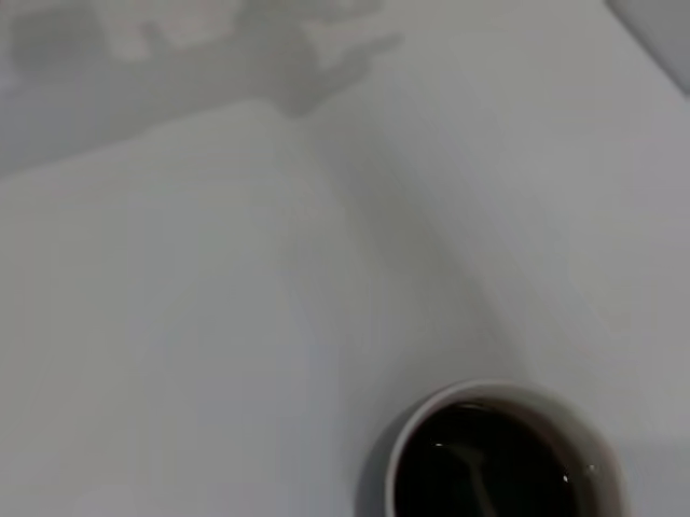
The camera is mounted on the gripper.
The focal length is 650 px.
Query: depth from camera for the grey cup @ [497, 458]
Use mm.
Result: Roughly 276 mm.
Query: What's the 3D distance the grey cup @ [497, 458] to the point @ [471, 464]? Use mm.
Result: 11 mm
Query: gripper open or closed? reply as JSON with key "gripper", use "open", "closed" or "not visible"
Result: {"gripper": "not visible"}
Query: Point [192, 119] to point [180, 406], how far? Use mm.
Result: Roughly 160 mm.
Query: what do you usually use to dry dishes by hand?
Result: A dish towel
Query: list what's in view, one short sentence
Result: There's a cup of dark liquid, a whitish surface with shadows on it, and a grey edge in the top right corner.
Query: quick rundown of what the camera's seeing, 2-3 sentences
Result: A pale cup of dark liquid sits on a plain whitish surface, partly cut off by the bottom of the frame. Shadows fall across the surface, with a darker, irregular one at the upper left. A bit of something grey shows in the top right corner.
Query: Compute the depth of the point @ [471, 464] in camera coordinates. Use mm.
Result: That's 276 mm.
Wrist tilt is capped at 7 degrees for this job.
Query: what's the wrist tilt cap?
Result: The wrist tilt cap is 7 degrees.
